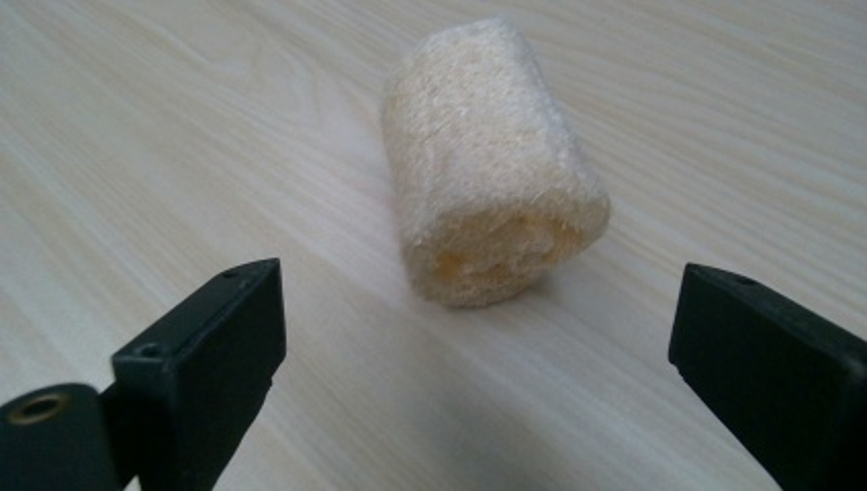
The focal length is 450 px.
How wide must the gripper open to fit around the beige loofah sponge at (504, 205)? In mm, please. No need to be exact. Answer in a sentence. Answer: The true width of the beige loofah sponge at (504, 205) is 53 mm.
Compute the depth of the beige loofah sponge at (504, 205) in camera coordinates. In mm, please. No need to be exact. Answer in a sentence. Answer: The range from the camera to the beige loofah sponge at (504, 205) is 112 mm.
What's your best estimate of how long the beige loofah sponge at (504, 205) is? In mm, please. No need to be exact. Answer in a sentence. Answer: A ruler laid along the beige loofah sponge at (504, 205) would read about 83 mm.
